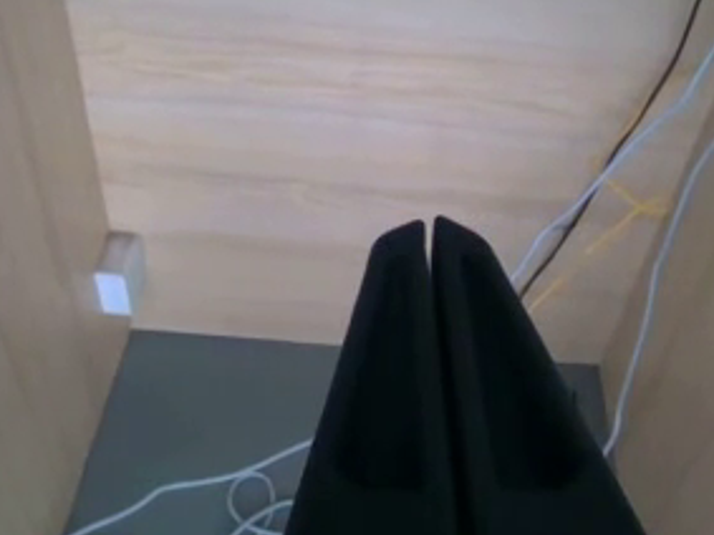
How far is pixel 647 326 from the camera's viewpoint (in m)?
1.08

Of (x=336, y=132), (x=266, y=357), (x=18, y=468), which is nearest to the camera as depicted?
(x=18, y=468)

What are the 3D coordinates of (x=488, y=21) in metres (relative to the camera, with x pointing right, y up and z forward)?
(0.139, 0.260, 0.913)

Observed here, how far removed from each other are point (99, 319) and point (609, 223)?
681 mm

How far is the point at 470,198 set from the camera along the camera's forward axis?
107.9 centimetres

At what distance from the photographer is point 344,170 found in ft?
3.48

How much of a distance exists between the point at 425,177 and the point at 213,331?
43.1 cm

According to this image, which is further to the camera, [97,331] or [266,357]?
[266,357]

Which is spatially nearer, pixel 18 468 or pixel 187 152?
pixel 18 468

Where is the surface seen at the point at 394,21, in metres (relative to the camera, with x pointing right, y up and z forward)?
(0.039, 0.262, 0.919)

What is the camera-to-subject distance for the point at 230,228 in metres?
1.14

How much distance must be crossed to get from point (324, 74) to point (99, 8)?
25.1 centimetres

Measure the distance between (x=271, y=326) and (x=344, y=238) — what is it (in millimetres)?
218

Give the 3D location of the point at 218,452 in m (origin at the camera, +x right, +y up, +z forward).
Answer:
(-0.192, -0.258, 1.165)

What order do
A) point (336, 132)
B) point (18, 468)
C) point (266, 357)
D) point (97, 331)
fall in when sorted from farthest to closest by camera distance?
point (266, 357)
point (97, 331)
point (336, 132)
point (18, 468)

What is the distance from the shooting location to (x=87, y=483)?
112.4cm

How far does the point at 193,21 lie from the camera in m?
0.93

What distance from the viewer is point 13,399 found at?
34.79 inches

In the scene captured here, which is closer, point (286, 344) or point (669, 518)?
point (669, 518)

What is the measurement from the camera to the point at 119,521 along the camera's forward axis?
109.5cm

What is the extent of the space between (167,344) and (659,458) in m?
0.71

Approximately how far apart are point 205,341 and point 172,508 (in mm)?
265

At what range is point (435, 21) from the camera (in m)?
0.92
